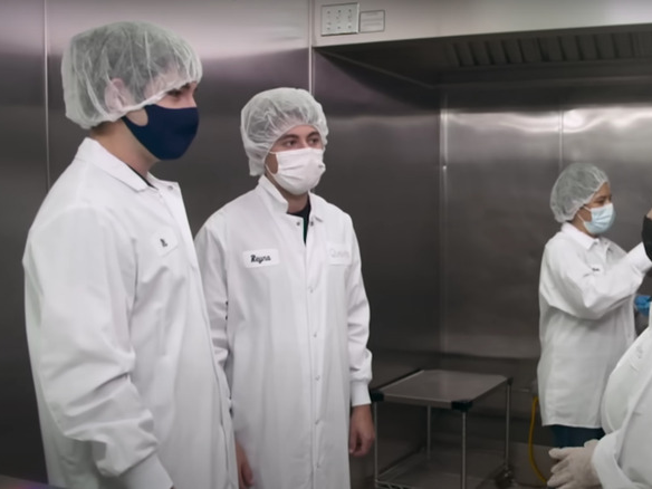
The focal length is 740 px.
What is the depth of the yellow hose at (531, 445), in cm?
277.3
